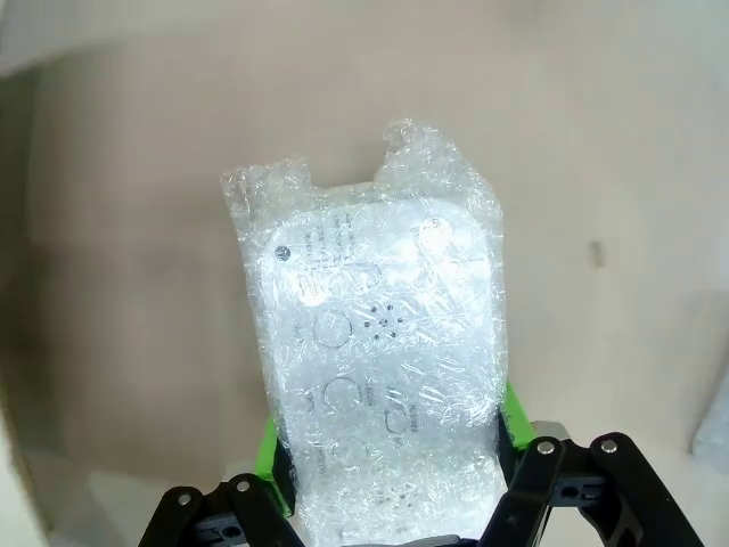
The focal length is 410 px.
Point (300, 64) — depth, in inches? Spell it out.
Eight inches
Point (226, 41) — depth, in inches? Spell it out.
Eight inches
Point (697, 328) — depth, in inches? Spell it out.
Nine inches
Point (16, 229) — depth, in inches? Spell it out.
Eight inches
Point (320, 40) — depth, in inches? Spell it out.
Eight inches
Point (73, 467) — depth, in inches? Spell it out.
Nine inches
Looking at this photo, what's the depth of point (194, 92), in inches? Spell it out.
Eight inches
How far is point (697, 328) located from point (194, 92), in inches? Spell it out.
Fourteen inches
